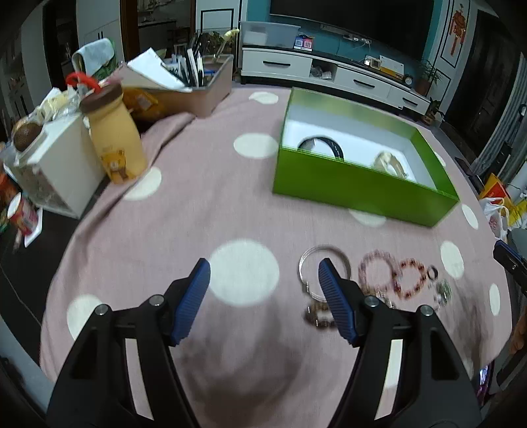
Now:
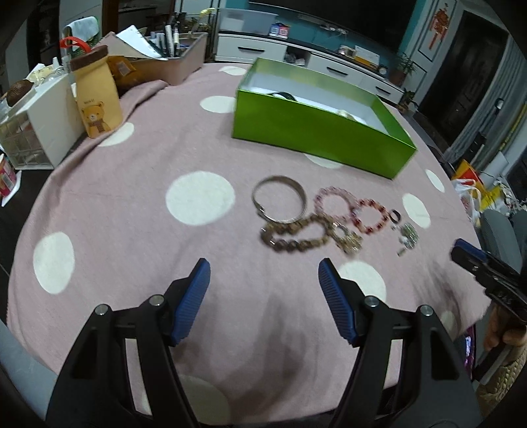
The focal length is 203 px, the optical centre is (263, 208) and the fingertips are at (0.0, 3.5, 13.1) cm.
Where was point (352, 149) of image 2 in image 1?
[396, 204]
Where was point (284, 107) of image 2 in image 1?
[329, 167]
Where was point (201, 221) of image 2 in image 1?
[245, 300]
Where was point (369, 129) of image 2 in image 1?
[417, 187]
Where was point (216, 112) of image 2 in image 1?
[251, 158]
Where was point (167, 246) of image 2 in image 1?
[211, 327]
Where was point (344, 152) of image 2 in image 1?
[388, 206]
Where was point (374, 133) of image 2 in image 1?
[420, 190]
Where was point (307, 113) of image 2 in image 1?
[355, 173]
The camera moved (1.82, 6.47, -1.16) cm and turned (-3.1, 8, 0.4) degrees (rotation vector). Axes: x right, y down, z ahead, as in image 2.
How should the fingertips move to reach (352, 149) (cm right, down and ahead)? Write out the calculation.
Same point in image 1: (396, 204)
Lens distortion: too large to triangulate
Depth by eye ≈ 25.8 cm
Right of the camera ≈ 12.6 cm
Down from the camera ≈ -8.3 cm
Offset = (right, down, depth) - fingertips = (12.6, -8.3, 25.8) - (0.0, 3.5, 13.1) = (12.6, -11.8, 12.7) cm
Between the fingers? no
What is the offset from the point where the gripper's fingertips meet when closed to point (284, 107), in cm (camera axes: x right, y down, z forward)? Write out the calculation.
Same point in image 1: (329, 167)
Lens distortion: too large to triangulate
Depth by eye ≈ 21.9 cm
Right of the camera ≈ 2.5 cm
Down from the camera ≈ -12.0 cm
Offset = (right, down, depth) - fingertips = (2.5, -12.0, 21.9) - (0.0, 3.5, 13.1) = (2.5, -15.5, 8.8) cm
Between the fingers? no
